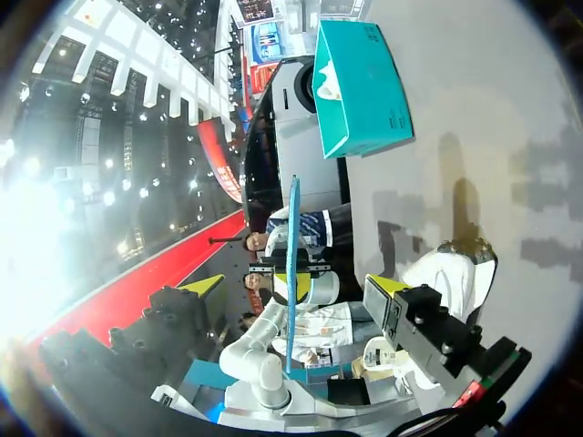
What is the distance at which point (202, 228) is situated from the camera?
6.29 metres

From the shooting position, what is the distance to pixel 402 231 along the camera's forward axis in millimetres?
426

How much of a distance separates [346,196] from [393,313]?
2.73 m

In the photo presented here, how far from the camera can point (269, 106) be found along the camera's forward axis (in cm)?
252.1

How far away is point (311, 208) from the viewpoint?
8.879 feet

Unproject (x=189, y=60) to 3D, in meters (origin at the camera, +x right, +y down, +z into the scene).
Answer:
(-3.916, -5.530, 4.720)

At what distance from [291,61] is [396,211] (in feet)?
10.04

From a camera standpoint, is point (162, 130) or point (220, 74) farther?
point (220, 74)

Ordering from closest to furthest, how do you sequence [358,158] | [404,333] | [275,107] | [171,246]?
1. [404,333]
2. [358,158]
3. [275,107]
4. [171,246]

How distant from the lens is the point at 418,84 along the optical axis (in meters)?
0.24

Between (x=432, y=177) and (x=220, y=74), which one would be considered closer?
(x=432, y=177)

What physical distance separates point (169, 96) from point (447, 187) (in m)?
7.21

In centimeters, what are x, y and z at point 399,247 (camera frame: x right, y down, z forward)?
(27.0, 9.7, 44.6)

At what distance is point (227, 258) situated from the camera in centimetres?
641.0

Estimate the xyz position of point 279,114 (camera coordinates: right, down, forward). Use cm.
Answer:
(-23.5, -135.5, 249.9)

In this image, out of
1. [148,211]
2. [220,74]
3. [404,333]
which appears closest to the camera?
[404,333]

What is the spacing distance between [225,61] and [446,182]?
836.6 centimetres

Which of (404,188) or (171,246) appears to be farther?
(171,246)

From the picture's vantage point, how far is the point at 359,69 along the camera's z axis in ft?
0.94

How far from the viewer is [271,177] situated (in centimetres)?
281.8

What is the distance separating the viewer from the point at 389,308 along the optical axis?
7.8 cm

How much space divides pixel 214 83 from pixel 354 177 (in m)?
7.58

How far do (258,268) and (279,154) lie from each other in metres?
2.45
